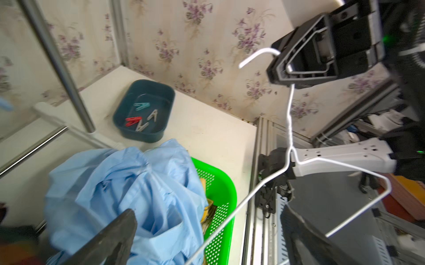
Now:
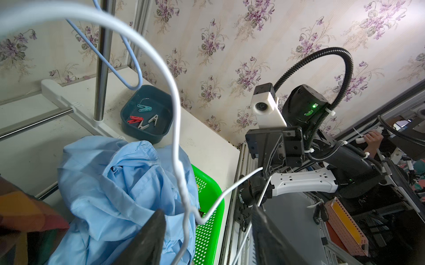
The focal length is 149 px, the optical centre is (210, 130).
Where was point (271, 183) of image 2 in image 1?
[292, 160]
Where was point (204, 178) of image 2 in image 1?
[210, 171]
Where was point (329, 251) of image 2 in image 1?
[384, 223]
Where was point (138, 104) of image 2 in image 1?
[135, 103]
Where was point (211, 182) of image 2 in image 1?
[219, 173]
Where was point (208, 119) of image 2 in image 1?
[216, 99]
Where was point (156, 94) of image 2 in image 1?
[151, 87]
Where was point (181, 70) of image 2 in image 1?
[173, 52]
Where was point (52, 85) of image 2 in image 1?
[45, 107]
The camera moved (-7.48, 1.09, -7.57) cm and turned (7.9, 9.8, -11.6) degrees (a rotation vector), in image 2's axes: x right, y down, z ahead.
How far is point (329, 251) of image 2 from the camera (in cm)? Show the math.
In image 1: (384, 223)
Lens distortion: small, but non-square pixels can throw off triangulation
Depth ≈ 69.4 cm
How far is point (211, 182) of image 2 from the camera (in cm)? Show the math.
In image 1: (219, 173)
Lens distortion: small
Without the rotation = (219, 173) rotated by (-7.9, -9.8, 11.6) degrees = (182, 195)
Disparity in x = 182 − 211 = -29 px
Pixels from centre = 182 − 210 = -28 px
Depth = (focal length × move right − pixels from centre × move ahead) / disparity = (149 × (-7.48) − (-28) × (-7.57)) / (-29) = (-1114.52 − 211.96) / (-29) = -1326.48 / (-29) = 45.7 cm
